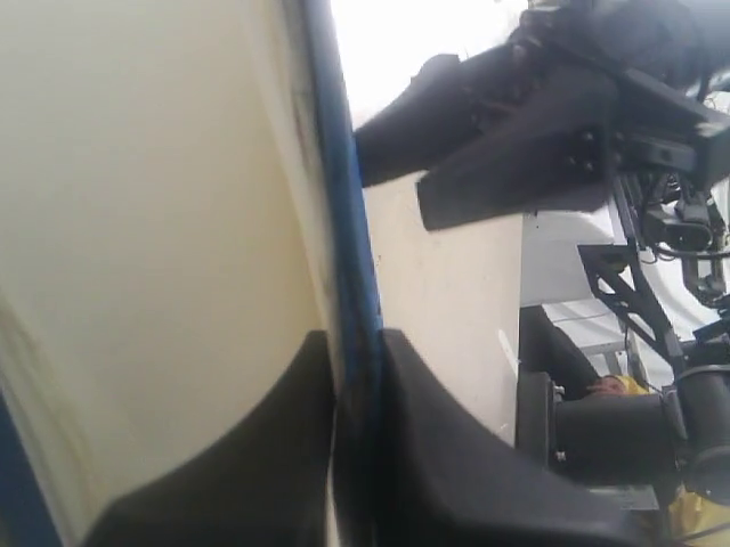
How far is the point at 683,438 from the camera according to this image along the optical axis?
419 millimetres

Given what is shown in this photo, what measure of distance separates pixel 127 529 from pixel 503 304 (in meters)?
0.491

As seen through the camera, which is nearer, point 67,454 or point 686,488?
point 67,454

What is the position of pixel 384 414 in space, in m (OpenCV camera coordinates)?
(0.003, 0.026, 0.088)

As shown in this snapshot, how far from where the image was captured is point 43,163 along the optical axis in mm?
152

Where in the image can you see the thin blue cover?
(348, 228)

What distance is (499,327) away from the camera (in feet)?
1.596

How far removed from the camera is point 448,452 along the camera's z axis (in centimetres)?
7.1

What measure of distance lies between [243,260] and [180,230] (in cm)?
3.1

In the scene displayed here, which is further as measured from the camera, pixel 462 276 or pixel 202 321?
pixel 462 276

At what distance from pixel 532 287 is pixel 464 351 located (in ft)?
2.629

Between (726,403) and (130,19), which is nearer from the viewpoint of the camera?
(130,19)

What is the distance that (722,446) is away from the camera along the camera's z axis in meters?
0.401

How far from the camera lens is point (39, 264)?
0.472 feet

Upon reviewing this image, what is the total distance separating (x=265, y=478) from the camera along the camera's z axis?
62mm

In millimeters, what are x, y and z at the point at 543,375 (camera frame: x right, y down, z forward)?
(159, 112, 497)

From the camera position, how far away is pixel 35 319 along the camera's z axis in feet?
0.460

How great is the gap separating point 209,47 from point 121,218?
0.303 feet
